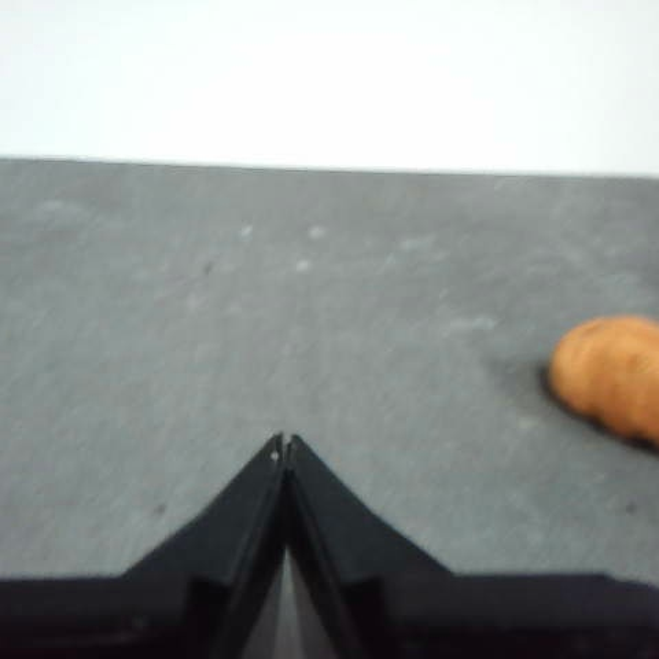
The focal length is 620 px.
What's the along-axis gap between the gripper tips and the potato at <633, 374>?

170 mm

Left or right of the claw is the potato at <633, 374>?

right

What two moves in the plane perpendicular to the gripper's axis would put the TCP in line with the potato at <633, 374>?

right by 174 mm, then down by 58 mm

